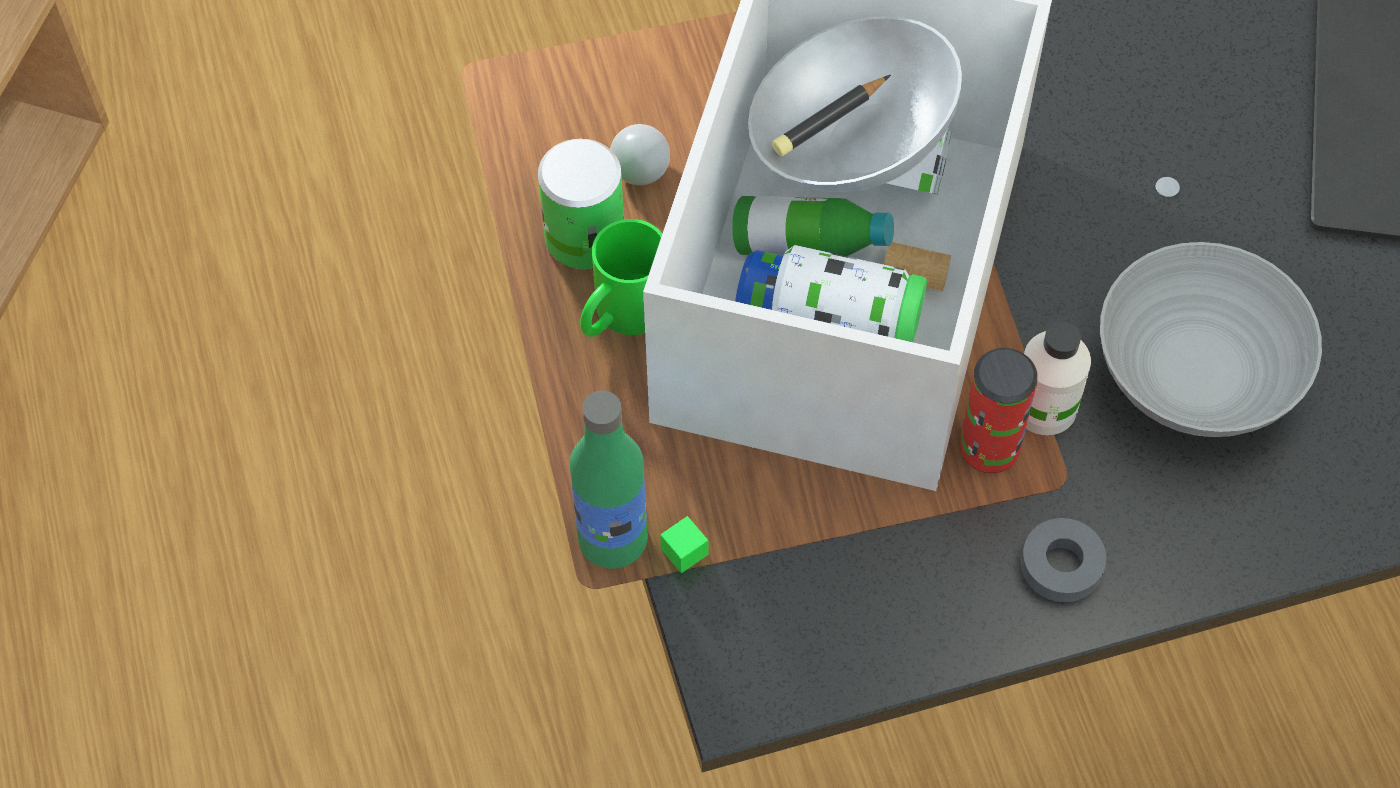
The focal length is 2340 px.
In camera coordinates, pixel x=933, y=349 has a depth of 185cm.
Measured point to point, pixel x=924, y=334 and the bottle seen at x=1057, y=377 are 17cm apart.
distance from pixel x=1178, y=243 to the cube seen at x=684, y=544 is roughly 56cm
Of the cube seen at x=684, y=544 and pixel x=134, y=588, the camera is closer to the cube seen at x=684, y=544.
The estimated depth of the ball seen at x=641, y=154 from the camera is 215cm.
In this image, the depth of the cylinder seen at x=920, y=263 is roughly 211cm.
